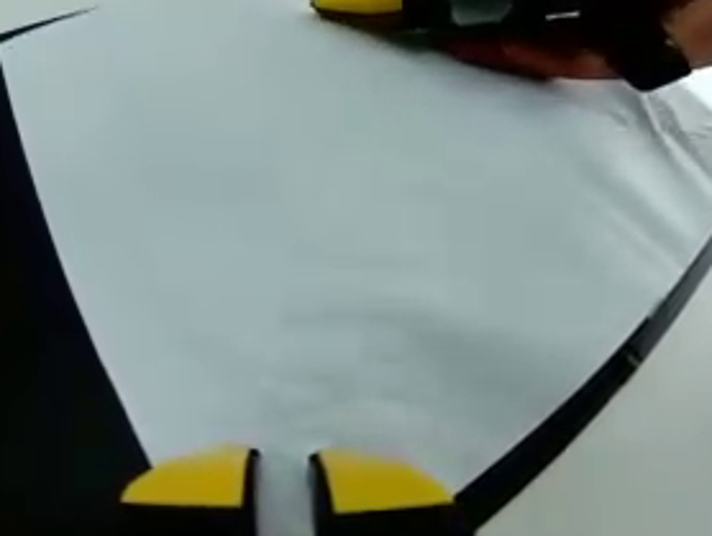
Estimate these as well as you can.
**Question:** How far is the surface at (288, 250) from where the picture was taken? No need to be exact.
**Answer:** 7 in.

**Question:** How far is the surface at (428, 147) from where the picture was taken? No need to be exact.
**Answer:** 8 in.

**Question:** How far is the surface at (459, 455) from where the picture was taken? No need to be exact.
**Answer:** 5 in.

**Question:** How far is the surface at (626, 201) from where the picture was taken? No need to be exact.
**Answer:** 8 in.

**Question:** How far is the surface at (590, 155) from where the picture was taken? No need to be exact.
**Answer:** 9 in.

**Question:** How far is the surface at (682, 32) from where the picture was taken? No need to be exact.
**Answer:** 8 in.

